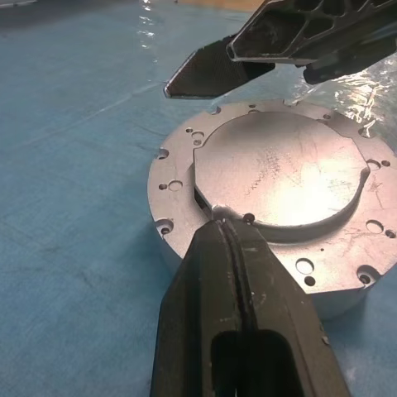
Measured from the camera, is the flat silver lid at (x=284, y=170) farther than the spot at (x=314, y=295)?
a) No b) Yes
b
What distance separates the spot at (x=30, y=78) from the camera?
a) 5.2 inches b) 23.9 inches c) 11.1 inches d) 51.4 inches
c
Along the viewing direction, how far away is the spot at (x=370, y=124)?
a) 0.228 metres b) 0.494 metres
a
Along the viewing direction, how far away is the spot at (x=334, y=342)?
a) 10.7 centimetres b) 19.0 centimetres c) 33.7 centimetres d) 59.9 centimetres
a
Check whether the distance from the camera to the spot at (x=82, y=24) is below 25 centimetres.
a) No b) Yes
a
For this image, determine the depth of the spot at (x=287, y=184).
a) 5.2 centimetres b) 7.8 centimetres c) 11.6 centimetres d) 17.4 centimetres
c
